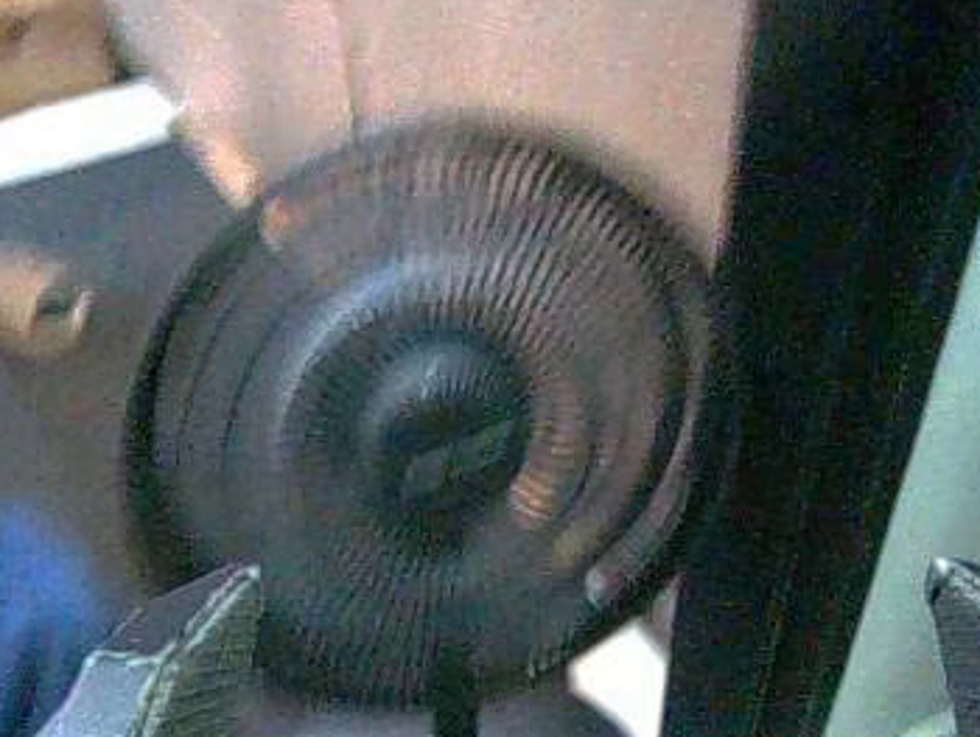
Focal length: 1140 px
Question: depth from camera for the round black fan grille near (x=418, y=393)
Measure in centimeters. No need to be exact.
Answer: It's about 54 cm away.

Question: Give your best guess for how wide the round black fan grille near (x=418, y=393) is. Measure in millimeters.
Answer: 286 mm wide.

